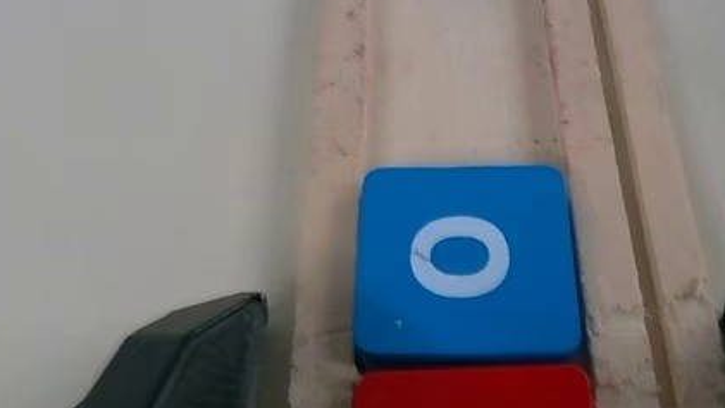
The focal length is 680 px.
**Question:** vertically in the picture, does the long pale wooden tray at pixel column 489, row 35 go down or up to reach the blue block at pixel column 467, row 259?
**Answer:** Down

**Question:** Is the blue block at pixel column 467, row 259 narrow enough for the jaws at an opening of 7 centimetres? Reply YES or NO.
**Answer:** YES

